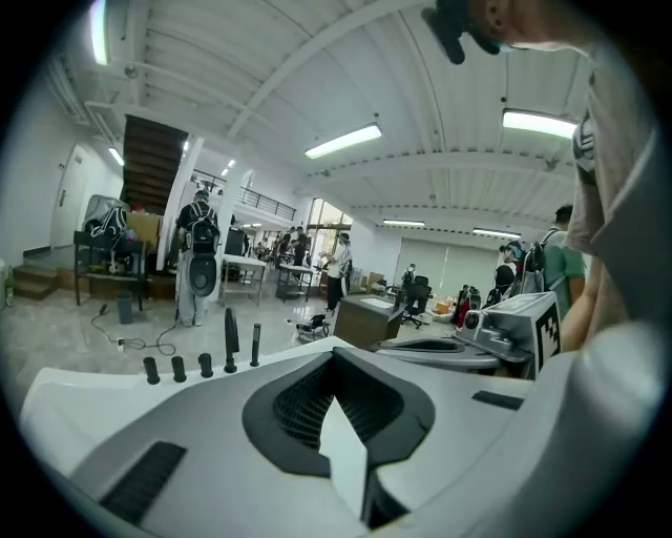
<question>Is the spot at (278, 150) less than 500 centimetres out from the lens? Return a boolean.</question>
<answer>True</answer>
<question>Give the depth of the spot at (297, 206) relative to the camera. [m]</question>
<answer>4.713 metres</answer>
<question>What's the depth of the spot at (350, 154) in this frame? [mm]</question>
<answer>2314 millimetres</answer>
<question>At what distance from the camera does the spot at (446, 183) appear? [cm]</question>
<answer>228.5 centimetres</answer>
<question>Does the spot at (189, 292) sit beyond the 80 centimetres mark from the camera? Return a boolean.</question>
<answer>True</answer>
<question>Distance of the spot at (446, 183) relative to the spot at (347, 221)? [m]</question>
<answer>2.880 metres</answer>
